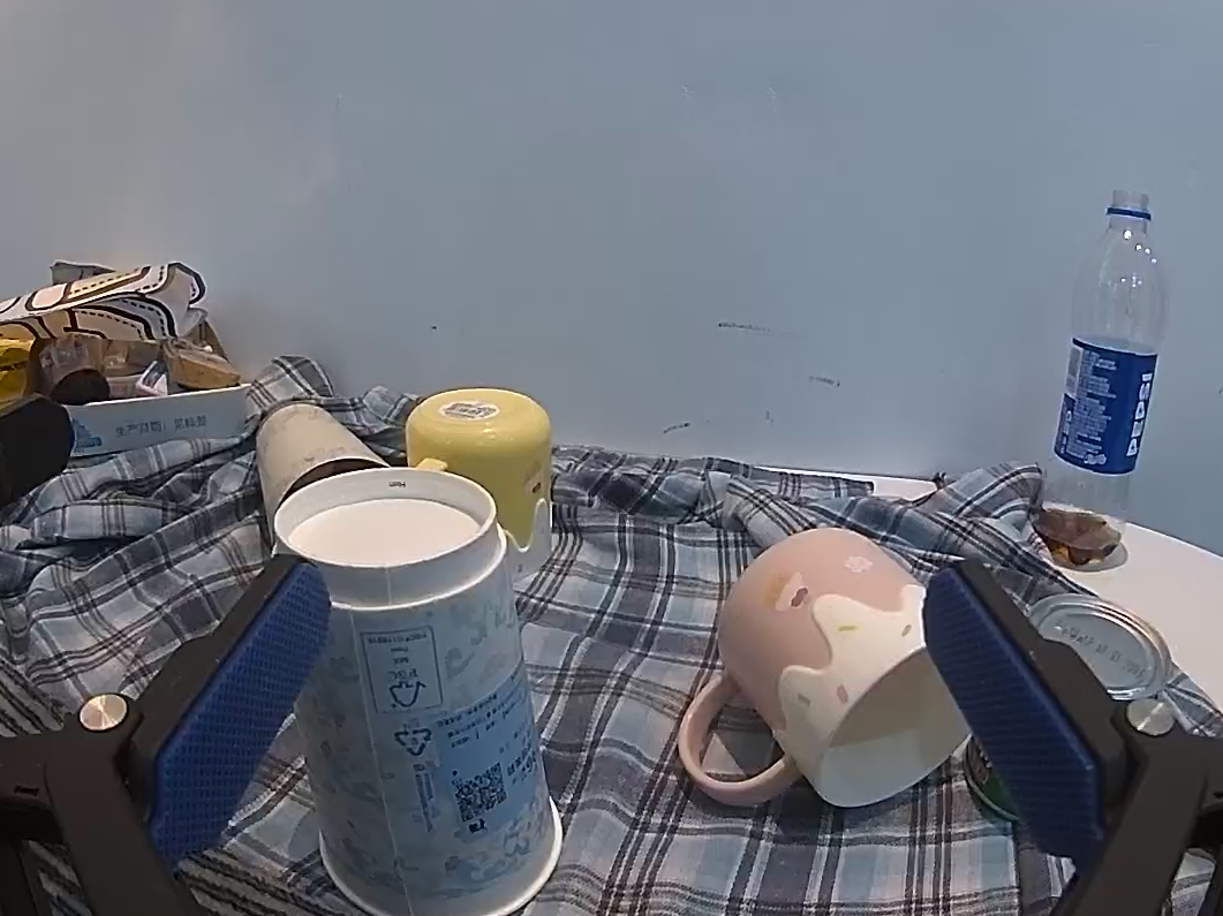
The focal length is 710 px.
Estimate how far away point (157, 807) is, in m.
0.05
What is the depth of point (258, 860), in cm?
17.2
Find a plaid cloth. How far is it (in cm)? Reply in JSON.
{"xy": [127, 557], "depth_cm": 32.6}
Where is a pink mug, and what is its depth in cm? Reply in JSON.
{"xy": [825, 620], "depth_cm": 22.4}
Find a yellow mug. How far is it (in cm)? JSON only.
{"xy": [492, 438], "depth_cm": 36.4}
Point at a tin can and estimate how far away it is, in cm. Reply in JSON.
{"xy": [1114, 641], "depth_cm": 19.7}
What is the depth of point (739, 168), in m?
0.50
